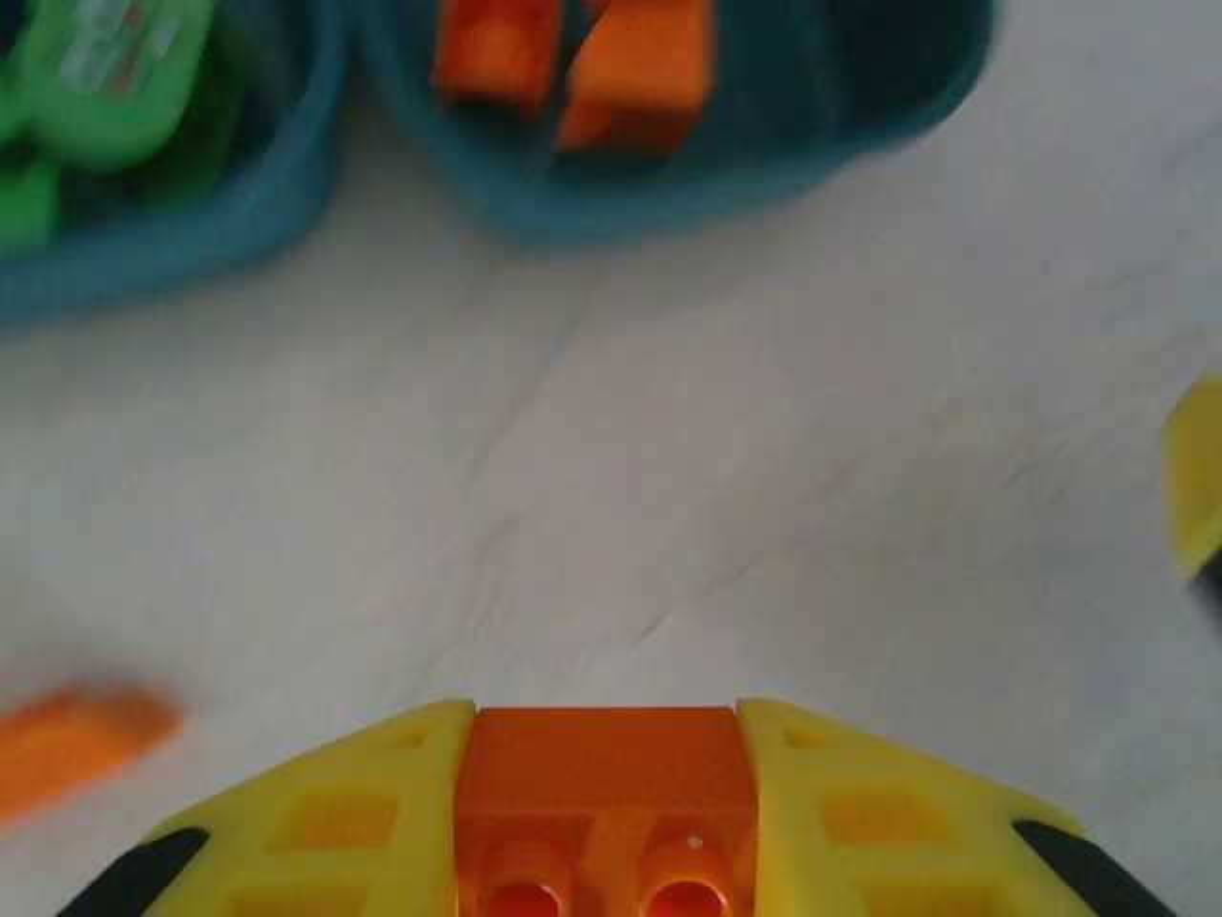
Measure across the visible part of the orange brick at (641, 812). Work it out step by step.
Actual span ≈ 2.8 cm
Endpoints: (455, 812), (755, 812)
Apparent span = 755 - 455 = 300 px
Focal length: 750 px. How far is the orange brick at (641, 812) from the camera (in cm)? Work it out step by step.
Distance from the camera = focal length × actual span / apparent span = 750 × 2.8 / 300 = 7.0 cm
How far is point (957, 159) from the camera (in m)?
0.26
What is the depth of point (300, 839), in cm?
6.2
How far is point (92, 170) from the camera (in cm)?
18.8
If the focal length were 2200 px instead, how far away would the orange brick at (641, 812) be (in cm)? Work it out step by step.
Distance from the camera = focal length × actual span / apparent span = 2200 × 2.8 / 300 = 20.5 cm
